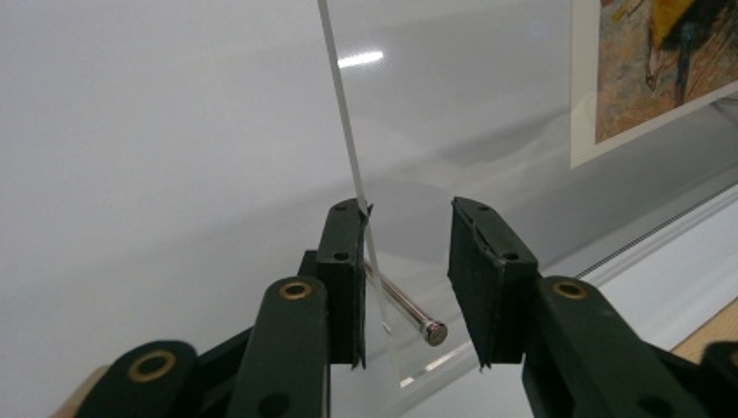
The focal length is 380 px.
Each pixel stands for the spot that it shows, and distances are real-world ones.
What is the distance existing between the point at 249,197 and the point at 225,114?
64 millimetres

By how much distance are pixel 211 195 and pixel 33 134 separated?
0.100m

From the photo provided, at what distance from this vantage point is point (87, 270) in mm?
152

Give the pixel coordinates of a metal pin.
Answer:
(409,312)

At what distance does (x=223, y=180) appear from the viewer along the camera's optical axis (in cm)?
18.6

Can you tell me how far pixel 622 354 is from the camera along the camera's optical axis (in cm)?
5.4

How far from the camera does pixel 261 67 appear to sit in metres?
0.244

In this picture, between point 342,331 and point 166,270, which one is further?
point 166,270

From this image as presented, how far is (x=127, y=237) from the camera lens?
0.162 metres

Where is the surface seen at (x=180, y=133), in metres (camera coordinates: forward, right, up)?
(0.202, -0.101, 0.041)

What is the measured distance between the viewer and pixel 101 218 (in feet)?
0.545

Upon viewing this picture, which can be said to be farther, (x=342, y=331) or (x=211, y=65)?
(x=211, y=65)

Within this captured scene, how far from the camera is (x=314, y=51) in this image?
0.857ft

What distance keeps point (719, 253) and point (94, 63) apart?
0.369m

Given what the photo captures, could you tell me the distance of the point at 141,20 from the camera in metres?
0.260

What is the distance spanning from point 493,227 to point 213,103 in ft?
0.620

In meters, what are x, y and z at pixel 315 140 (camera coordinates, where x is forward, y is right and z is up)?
(0.211, -0.030, 0.038)

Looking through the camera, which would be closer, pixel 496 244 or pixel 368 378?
pixel 496 244
